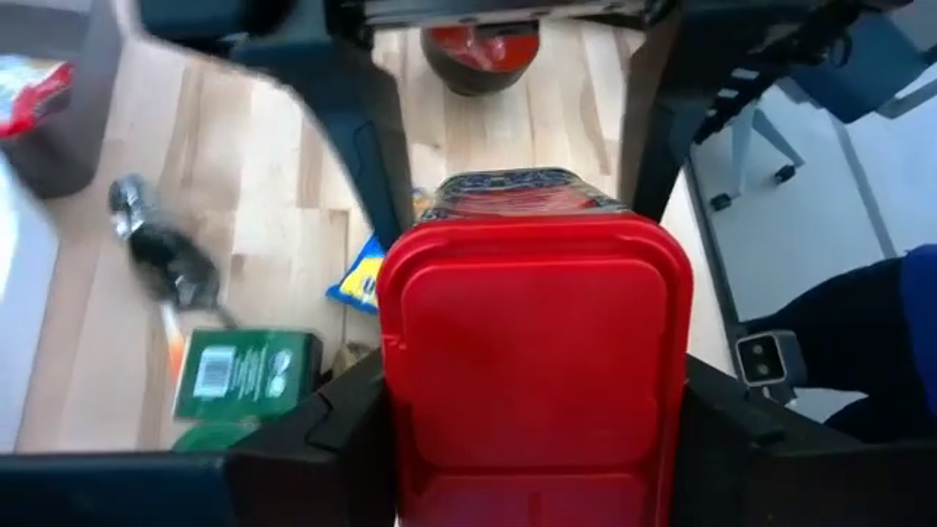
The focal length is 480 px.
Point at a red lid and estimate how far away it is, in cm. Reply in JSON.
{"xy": [535, 305], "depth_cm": 6.9}
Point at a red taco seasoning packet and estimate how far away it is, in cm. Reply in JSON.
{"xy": [34, 78], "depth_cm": 31.1}
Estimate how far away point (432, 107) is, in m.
0.469
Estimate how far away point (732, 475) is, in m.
0.065
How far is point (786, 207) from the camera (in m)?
1.828
